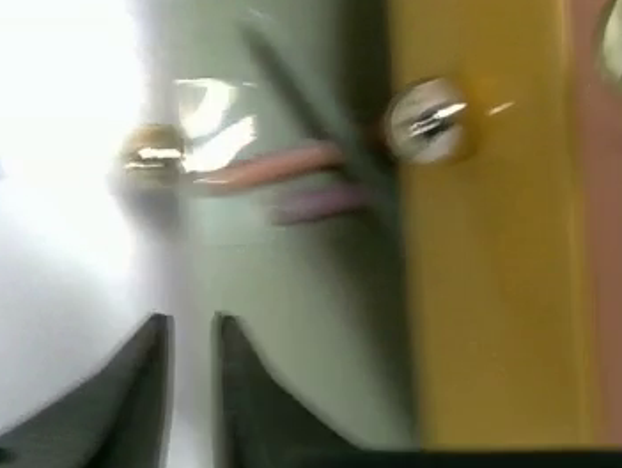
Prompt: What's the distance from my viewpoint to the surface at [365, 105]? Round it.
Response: Roughly 11 inches from the viewpoint.

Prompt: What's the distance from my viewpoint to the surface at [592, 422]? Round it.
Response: Roughly 6 inches from the viewpoint.

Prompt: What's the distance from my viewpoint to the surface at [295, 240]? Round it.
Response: Roughly 12 inches from the viewpoint.

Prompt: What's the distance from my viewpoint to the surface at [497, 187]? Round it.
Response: Roughly 7 inches from the viewpoint.

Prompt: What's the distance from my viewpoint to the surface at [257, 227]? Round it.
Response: Roughly 12 inches from the viewpoint.

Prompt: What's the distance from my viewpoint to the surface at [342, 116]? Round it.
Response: Roughly 11 inches from the viewpoint.

